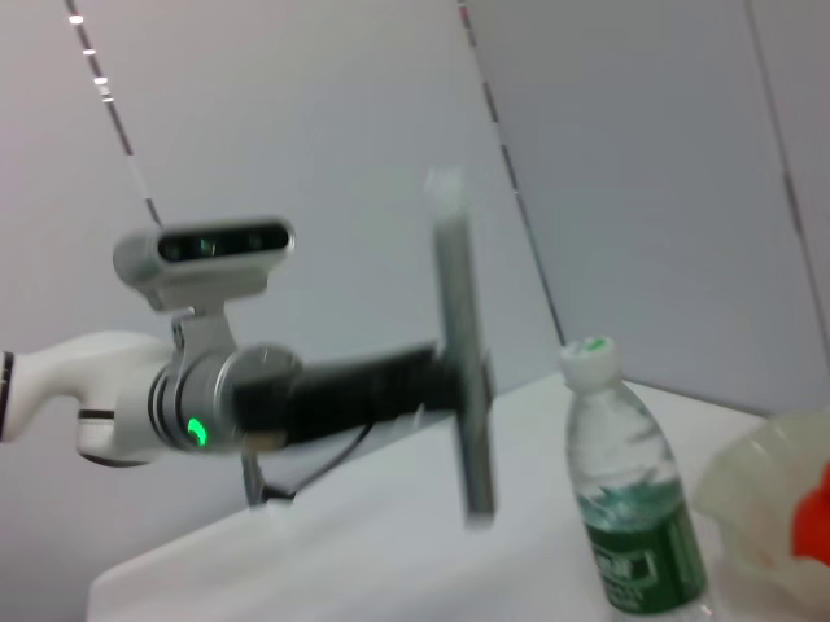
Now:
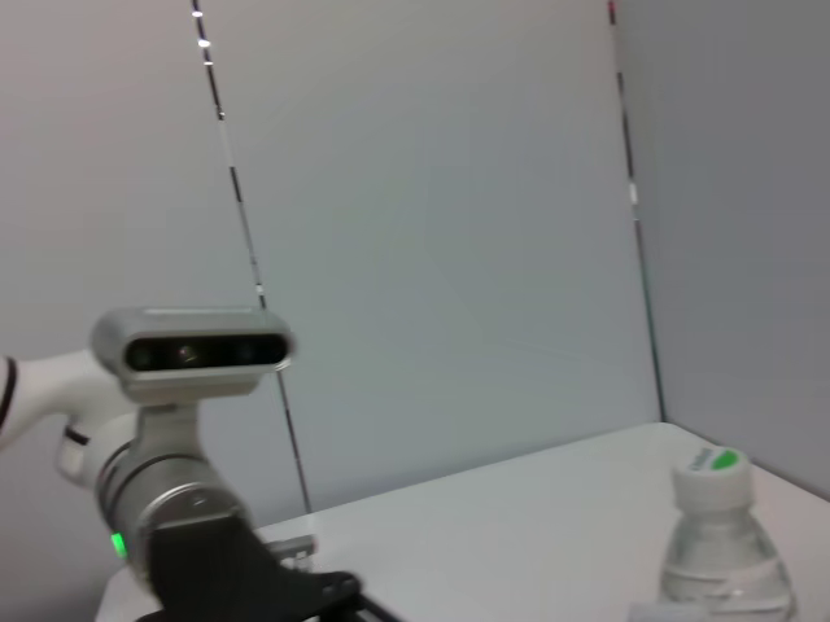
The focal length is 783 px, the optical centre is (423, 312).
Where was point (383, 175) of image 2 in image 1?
[286, 178]
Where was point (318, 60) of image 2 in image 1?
[211, 79]
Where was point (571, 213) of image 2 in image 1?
[460, 193]
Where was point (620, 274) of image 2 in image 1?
[511, 242]
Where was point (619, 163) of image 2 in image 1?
[495, 144]
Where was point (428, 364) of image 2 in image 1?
[352, 346]
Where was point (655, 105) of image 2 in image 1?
[518, 89]
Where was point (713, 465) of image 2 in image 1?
[588, 349]
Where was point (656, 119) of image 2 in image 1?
[521, 101]
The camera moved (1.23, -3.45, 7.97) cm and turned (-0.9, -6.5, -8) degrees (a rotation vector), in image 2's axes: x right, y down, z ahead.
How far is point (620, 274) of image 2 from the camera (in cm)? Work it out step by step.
Match in image 1: (511, 242)
Lens distortion: small
Without the rotation = (511, 242) rotated by (0.9, 6.5, 8) degrees = (612, 248)
Shift in y = 248 - 274 = -26 px
Pixels from centre = 248 - 312 = -64 px
Depth = (focal length * move down - pixels from centre * move ahead) / shift = (783 * (-3.45) - (-64) * 7.97) / (-26) = (-2701.35 - (-510.08)) / (-26) = -2191.27 / (-26) = 84.3 cm
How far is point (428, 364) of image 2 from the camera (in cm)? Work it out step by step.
Match in image 1: (352, 346)
Lens distortion: small
Without the rotation = (352, 346) rotated by (0.9, 6.5, 8) degrees = (438, 330)
Shift in y = 330 - 364 = -34 px
Pixels from centre = 330 - 312 = 18 px
Depth = (focal length * move down - pixels from centre * move ahead) / shift = (783 * (-3.45) - 18 * 7.97) / (-34) = (-2701.35 - 143.46) / (-34) = -2844.81 / (-34) = 83.7 cm
